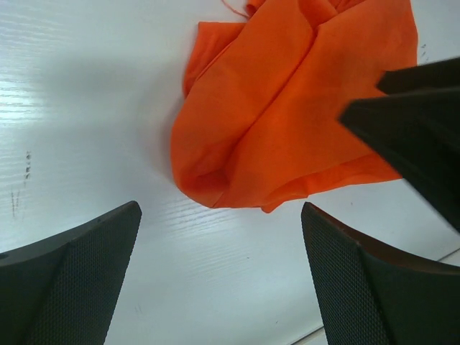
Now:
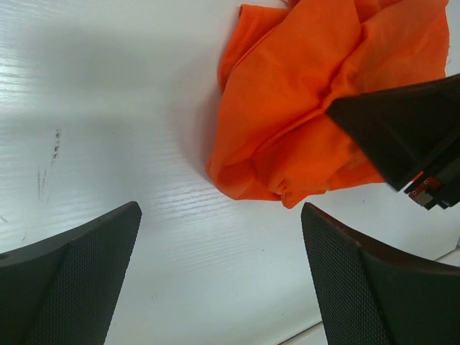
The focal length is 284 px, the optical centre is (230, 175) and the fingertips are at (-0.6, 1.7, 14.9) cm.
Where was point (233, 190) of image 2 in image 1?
[207, 198]
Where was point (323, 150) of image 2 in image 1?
[290, 156]
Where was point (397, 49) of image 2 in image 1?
[360, 50]
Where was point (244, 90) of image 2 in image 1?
[203, 102]
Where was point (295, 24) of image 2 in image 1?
[248, 37]
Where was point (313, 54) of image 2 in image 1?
[268, 64]
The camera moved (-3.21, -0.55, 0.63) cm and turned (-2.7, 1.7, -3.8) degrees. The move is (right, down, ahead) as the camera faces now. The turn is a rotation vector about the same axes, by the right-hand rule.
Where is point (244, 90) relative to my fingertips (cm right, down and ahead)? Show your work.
Same point in image 1: (203, 102)
Lens distortion: small
With the camera's turn undone = (203, 102) rotated by (2.7, -1.7, 3.8) degrees = (199, 85)
Disparity in x = 199 - 244 = -45 px
Pixels from centre = 199 - 230 = -31 px
Depth = (focal length * move right - pixels from centre * move ahead) / disparity = (284 * (-3.21) - (-31) * 0.63) / (-45) = (-911.64 - (-19.53)) / (-45) = -892.11 / (-45) = 19.8 cm
Right of the camera = (x - centre x) * depth / focal length = (244 - 230) * 19.8 / 284 = 1.0 cm
Down from the camera = (y - centre y) * depth / focal length = (90 - 175) * 19.8 / 284 = -5.9 cm
From the fingertips = (right, down, depth) - fingertips = (1.0, -5.9, 19.8) - (-0.6, 1.7, 14.9) = (1.6, -7.6, 4.9) cm
If I closed now, would that point be between the fingertips? no
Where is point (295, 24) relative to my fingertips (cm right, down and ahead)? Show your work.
Same point in image 1: (248, 37)
Lens distortion: small
With the camera's turn undone = (248, 37) rotated by (2.7, -1.7, 3.8) degrees = (250, 22)
Disparity in x = 250 - 295 = -45 px
Pixels from centre = 250 - 230 = 20 px
Depth = (focal length * move right - pixels from centre * move ahead) / disparity = (284 * (-3.21) - 20 * 0.63) / (-45) = (-911.64 - 12.6) / (-45) = -924.24 / (-45) = 20.5 cm
Right of the camera = (x - centre x) * depth / focal length = (295 - 230) * 20.5 / 284 = 4.7 cm
Down from the camera = (y - centre y) * depth / focal length = (24 - 175) * 20.5 / 284 = -10.9 cm
From the fingertips = (right, down, depth) - fingertips = (4.7, -10.9, 20.5) - (-0.6, 1.7, 14.9) = (5.3, -12.6, 5.6) cm
If I closed now, would that point be between the fingertips? no
